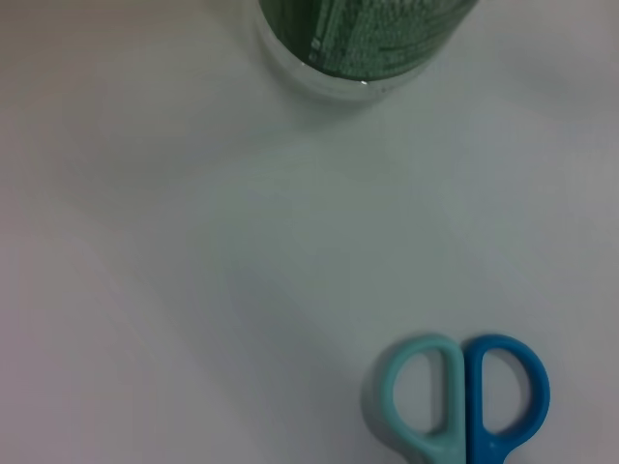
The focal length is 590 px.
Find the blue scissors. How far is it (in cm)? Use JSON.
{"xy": [465, 442], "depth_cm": 18.2}
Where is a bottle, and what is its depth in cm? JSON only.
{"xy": [353, 50], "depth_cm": 14.3}
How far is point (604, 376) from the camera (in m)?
0.188
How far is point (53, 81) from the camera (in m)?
0.186
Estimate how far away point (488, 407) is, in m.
0.186
